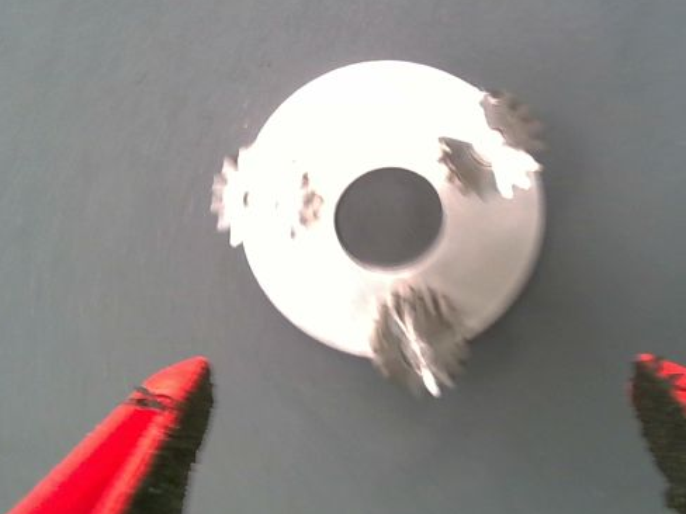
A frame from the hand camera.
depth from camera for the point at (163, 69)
roughly 0.237 metres

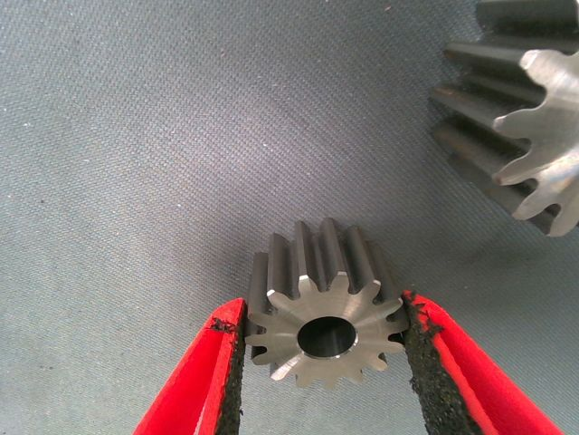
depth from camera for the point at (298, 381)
roughly 0.095 metres

